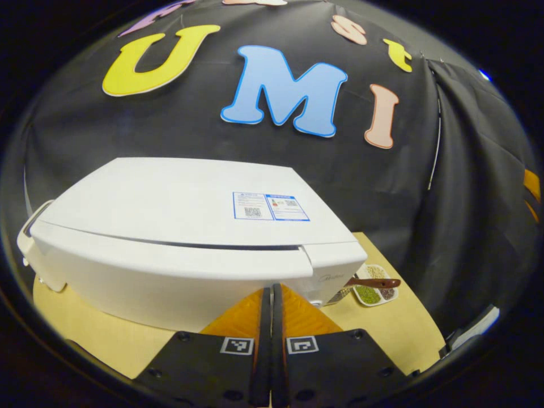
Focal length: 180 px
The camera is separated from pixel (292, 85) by 41.1 centimetres.
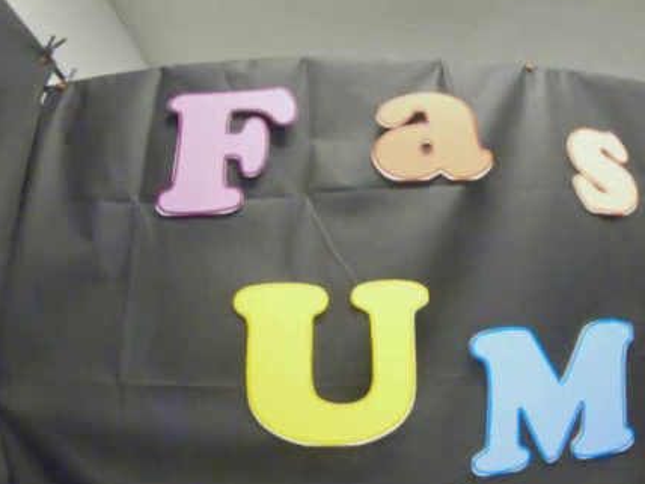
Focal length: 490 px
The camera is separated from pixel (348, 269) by 92.5 centimetres.
